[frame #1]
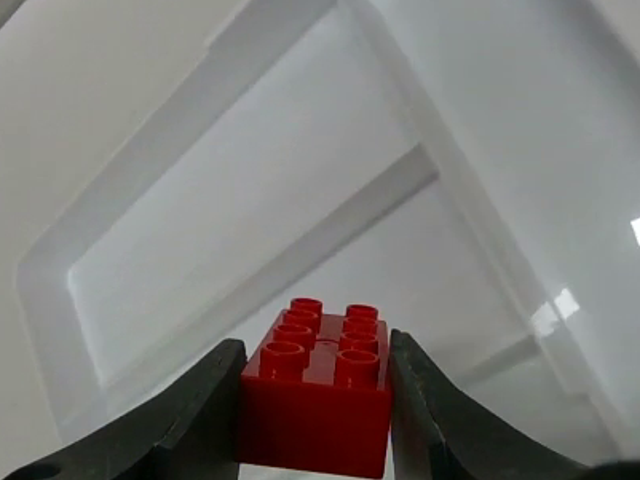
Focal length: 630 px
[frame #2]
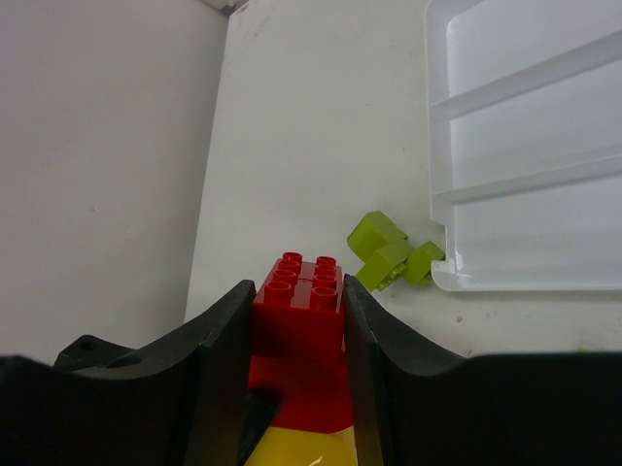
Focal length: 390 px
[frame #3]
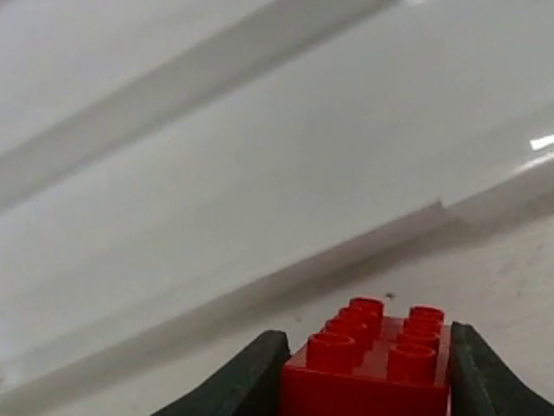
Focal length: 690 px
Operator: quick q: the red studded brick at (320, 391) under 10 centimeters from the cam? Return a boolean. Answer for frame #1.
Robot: False
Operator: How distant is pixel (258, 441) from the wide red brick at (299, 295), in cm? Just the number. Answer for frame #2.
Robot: 6.0
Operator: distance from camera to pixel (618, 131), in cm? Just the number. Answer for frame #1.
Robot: 22.4
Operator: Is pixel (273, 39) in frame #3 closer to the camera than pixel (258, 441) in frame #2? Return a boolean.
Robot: False
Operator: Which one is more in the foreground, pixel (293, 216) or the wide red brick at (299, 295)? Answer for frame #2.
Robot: wide red brick at (299, 295)
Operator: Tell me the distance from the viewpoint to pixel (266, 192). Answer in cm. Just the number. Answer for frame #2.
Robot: 56.1
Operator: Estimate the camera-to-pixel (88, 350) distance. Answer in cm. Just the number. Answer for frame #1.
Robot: 38.9
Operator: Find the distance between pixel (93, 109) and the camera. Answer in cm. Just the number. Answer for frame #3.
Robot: 25.5
